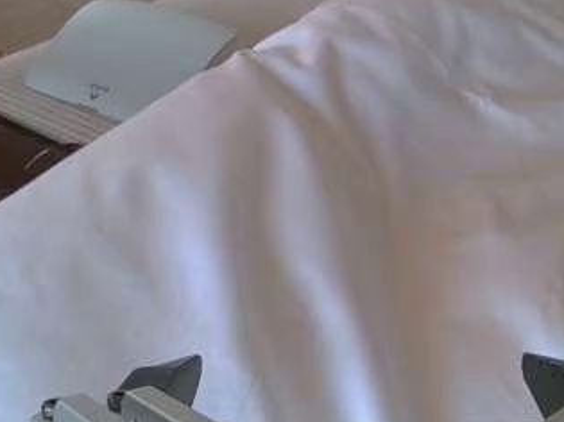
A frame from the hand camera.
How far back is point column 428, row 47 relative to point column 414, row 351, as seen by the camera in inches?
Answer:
6.2 in
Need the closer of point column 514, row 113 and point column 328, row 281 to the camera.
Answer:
point column 328, row 281
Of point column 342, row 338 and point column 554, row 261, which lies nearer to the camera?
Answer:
point column 342, row 338
